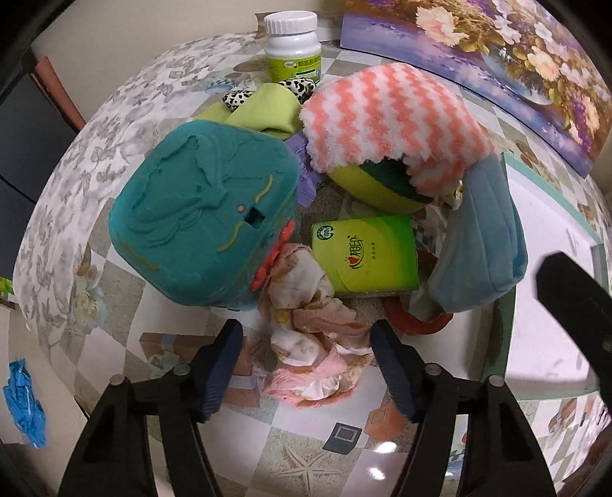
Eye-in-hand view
Operator: closer one? the teal plush cube seen at (203, 226) / the spot at (363, 400)
A) the teal plush cube seen at (203, 226) B) the spot at (363, 400)
Robot: A
Operator: how far away is the lime cloth seen at (264, 111) from the camera in this shot
A) 14 cm B) 9 cm C) 6 cm
Robot: A
Operator: For my depth test, please say which of the spot at (130, 217) and the spot at (312, 167) is the farther object.
A) the spot at (312, 167) B) the spot at (130, 217)
Robot: A
Operator: camera to the green tissue pack seen at (365, 254) distance pls
A) 21 cm B) 13 cm
Robot: B
Operator: Is the folded blue cloth seen at (482, 245) located more distant from the camera compared to the yellow-green ball seen at (367, 184)?
A) Yes B) No
Robot: B
Operator: Tell me the distance between the camera and the pink-and-white zigzag towel seen at (394, 119).
A) 43 cm B) 11 cm C) 22 cm
Robot: B
